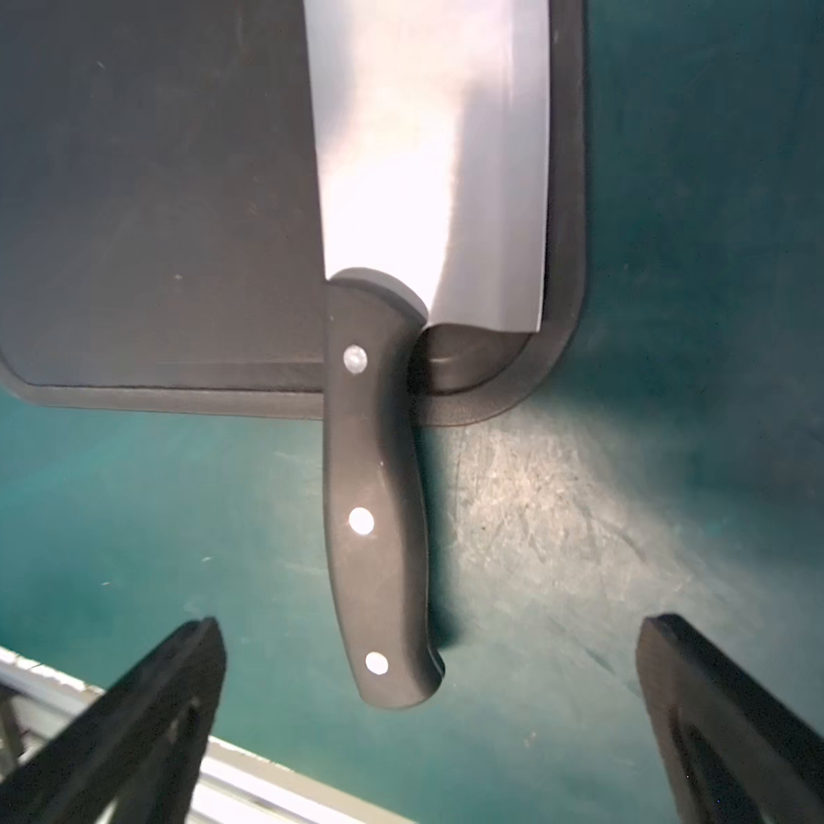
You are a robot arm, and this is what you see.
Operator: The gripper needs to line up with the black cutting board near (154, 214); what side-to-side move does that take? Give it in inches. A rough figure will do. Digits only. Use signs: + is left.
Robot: 4
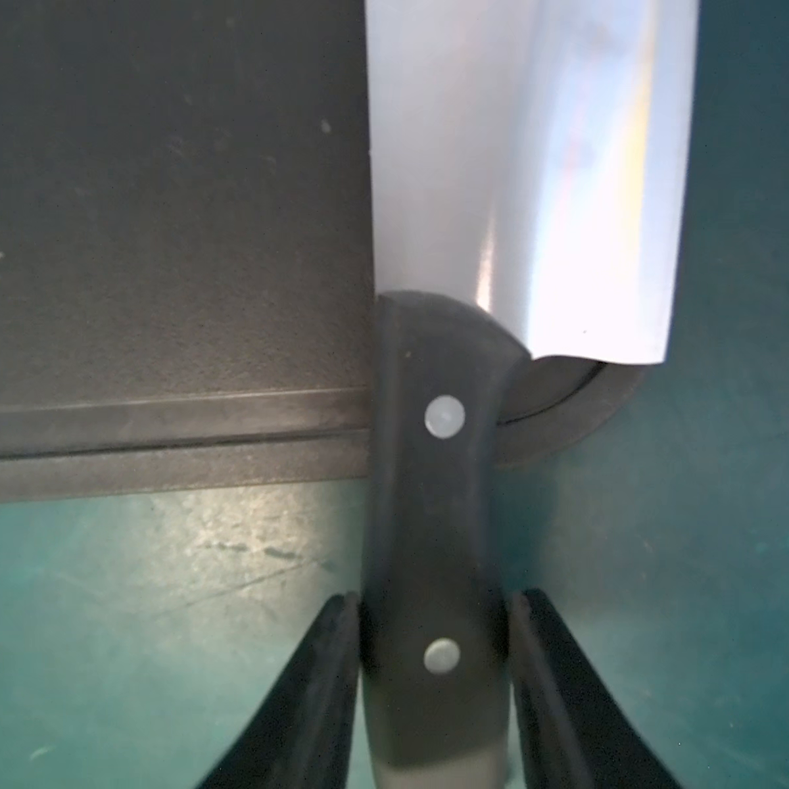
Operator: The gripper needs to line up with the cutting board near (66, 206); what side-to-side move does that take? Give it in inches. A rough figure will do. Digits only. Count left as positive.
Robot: 3
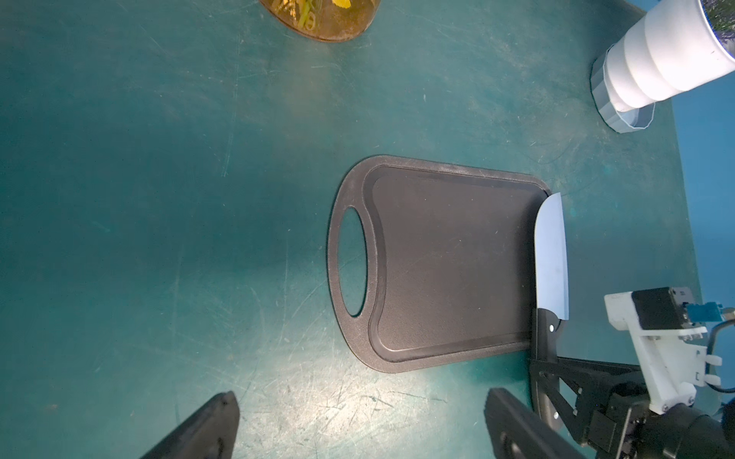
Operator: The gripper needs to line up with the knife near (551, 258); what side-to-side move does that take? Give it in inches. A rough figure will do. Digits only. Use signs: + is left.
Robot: -9
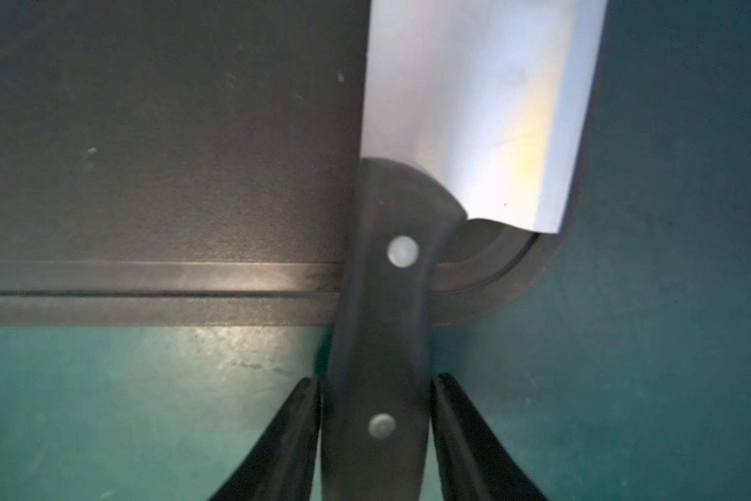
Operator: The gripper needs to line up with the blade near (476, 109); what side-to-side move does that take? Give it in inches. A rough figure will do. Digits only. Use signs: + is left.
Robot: -1
